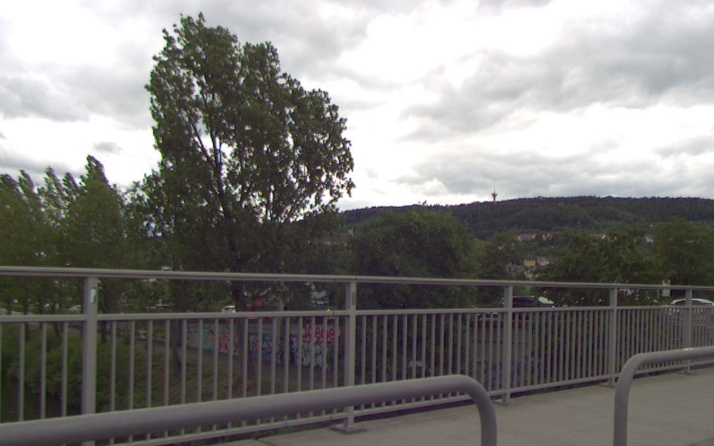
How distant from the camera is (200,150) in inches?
2164

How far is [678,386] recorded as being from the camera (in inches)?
337

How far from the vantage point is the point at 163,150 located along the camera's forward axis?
45522mm

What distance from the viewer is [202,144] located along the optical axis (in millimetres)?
50884

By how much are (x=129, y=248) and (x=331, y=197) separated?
855 inches

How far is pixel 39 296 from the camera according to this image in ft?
249

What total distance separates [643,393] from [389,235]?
28.3 metres

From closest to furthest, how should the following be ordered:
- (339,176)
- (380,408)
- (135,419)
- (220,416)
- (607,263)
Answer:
(607,263) → (380,408) → (220,416) → (135,419) → (339,176)

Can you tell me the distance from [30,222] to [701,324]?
76.1 m

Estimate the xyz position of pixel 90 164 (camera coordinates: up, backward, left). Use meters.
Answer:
(5.98, -74.24, 28.69)

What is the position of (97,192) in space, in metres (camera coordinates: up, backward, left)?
(2.71, -64.01, 24.26)

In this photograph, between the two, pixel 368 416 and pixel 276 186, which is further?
pixel 276 186

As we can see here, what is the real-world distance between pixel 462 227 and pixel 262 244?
12890 mm

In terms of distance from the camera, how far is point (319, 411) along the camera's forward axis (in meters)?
32.0

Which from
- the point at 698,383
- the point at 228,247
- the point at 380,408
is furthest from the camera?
the point at 228,247

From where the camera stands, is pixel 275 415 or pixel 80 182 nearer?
pixel 275 415

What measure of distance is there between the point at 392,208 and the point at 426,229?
4.13 meters

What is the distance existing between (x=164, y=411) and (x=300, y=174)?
18499mm

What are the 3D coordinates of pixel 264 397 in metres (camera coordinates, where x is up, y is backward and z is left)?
(-11.50, -45.65, 6.36)

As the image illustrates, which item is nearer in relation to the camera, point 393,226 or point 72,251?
point 393,226

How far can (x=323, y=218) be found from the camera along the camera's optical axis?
158 ft

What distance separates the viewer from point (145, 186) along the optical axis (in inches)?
2279

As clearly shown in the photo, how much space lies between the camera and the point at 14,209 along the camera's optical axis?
75881 millimetres
